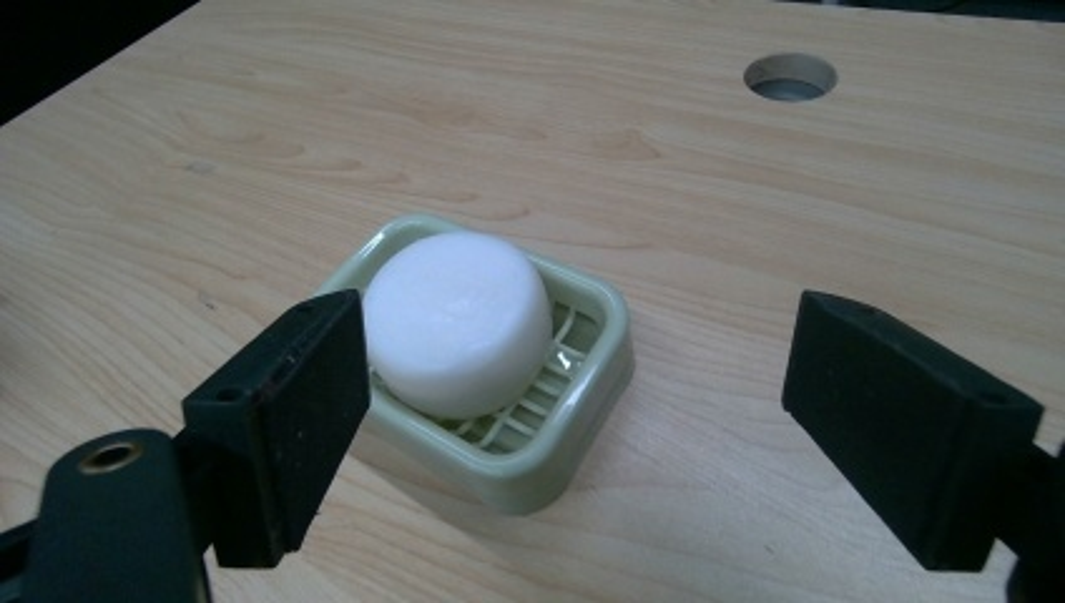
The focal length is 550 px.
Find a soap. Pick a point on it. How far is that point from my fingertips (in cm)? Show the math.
Where the fingertips would meet: pixel (574, 333), depth ≈ 11.2 cm
Soap: pixel (455, 325), depth ≈ 17.7 cm
Forward = object depth - fingertip depth = 17.7 - 11.2 = 6.5 cm
Right of the fingertips ≈ -3.3 cm
Down from the fingertips ≈ 0.1 cm
Straight-line distance = √(forward² + right² + down²) = √(6.5² + (-3.3)² + 0.1²) = 7.3 cm
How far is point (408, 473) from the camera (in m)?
0.205
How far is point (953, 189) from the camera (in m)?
0.246
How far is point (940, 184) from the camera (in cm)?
24.9
